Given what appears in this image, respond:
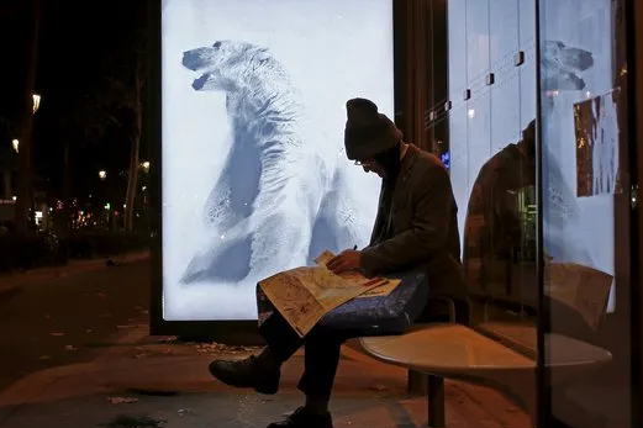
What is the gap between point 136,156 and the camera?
45.7m

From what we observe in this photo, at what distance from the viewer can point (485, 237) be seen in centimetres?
653

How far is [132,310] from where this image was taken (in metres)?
16.0

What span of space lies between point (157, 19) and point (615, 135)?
18.0 ft

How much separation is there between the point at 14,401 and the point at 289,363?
7.78 feet

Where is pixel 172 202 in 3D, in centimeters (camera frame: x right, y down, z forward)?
(-127, -9, 796)

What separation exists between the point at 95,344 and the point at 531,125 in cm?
704

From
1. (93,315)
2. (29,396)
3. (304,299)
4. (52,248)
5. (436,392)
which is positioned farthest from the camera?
(52,248)

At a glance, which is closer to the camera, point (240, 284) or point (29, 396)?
point (29, 396)

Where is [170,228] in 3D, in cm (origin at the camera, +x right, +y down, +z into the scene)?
(-128, 13, 795)

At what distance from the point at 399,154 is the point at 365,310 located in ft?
3.28

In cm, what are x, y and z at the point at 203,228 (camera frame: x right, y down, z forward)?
(-101, 13, 799)

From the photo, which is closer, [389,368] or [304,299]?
[304,299]

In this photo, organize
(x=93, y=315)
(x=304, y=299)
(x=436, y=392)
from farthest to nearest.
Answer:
(x=93, y=315)
(x=436, y=392)
(x=304, y=299)

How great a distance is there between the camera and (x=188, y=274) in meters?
8.00

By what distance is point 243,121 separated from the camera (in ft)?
26.4

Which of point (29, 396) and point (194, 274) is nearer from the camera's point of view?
point (29, 396)

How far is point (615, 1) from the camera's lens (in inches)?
122

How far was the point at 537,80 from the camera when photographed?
344 cm

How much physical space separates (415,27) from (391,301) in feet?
11.9

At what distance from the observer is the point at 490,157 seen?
630 cm

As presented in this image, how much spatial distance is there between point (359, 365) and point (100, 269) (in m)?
25.8

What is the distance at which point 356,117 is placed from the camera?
495 centimetres
